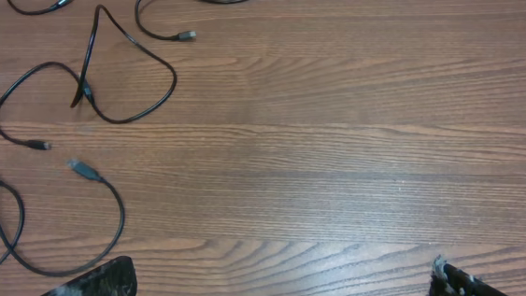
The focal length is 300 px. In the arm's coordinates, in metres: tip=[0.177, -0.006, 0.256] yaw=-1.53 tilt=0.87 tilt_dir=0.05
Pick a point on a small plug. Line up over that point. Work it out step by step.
Small plug: pixel (77, 164)
Going straight down, the gripper lands at: (289, 294)
Error right in the picture ≈ -0.284 m
Error up in the picture ≈ 0.158 m
Picture right, in the arm's axes = (cos(yaw), sin(yaw)) = (cos(-1.53), sin(-1.53)) = (0.041, -0.999)
Picture up, in the arm's axes = (-sin(yaw), cos(yaw)) = (0.999, 0.041)
Move = error right · picture right + error up · picture up = -0.284 · (0.041, -0.999) + 0.158 · (0.999, 0.041) = (0.146, 0.290) m
New position = tip + move = (0.177, -0.006) + (0.146, 0.290) = (0.323, 0.284) m
Distance to move = √(0.146² + 0.290²) = 0.325 m
Lined up before the move (within 0.02 m)? 0.325 ≥ 0.02, so no
